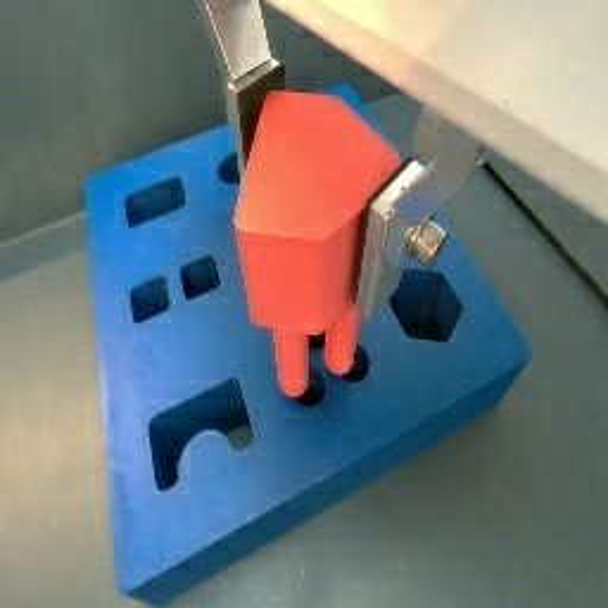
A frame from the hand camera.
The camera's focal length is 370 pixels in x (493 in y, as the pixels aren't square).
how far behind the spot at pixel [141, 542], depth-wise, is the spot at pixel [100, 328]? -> 53mm
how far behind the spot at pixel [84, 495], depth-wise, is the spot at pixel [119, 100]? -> 85mm
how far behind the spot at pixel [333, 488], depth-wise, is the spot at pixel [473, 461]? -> 32mm
